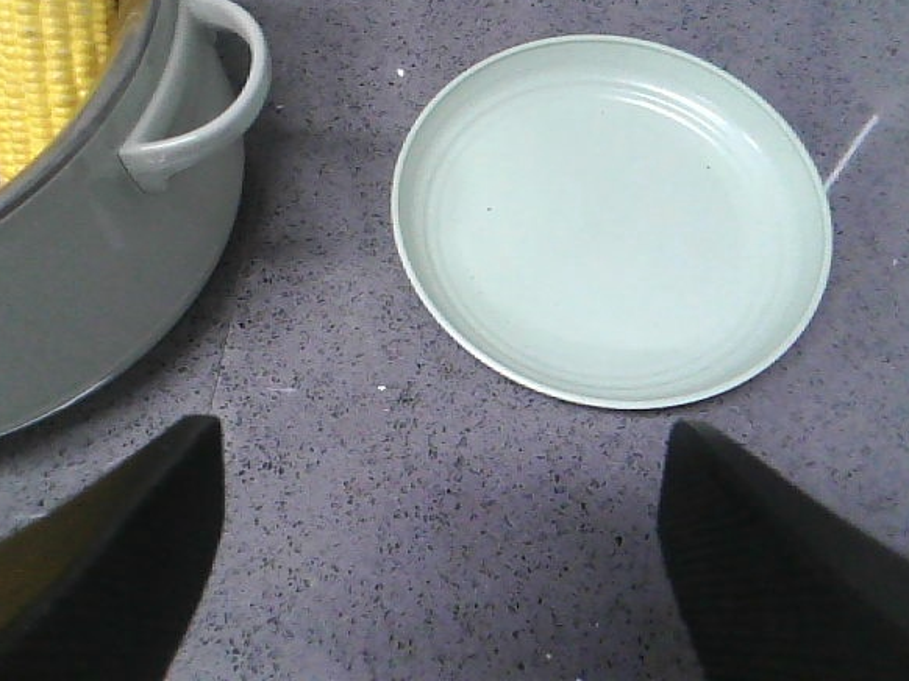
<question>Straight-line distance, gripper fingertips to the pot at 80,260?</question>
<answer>18.6 centimetres.</answer>
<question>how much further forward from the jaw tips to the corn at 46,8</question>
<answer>17.5 centimetres.</answer>
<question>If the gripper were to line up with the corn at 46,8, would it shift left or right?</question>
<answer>Left.</answer>
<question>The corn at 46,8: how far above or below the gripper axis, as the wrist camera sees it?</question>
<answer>6.2 centimetres up.</answer>
